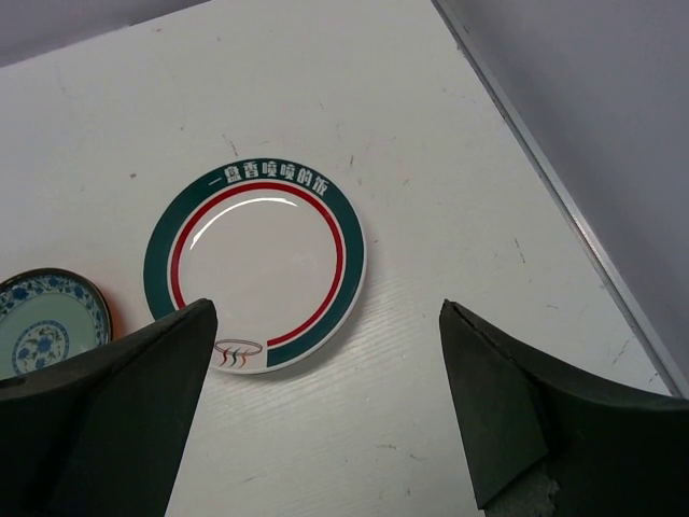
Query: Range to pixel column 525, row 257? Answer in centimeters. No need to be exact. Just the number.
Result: 38
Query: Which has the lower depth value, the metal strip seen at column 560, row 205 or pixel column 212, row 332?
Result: pixel column 212, row 332
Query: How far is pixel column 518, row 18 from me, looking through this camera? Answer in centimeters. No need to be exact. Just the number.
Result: 44
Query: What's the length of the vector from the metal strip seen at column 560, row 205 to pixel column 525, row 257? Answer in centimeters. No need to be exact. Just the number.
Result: 7
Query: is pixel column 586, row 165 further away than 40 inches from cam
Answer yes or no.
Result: no
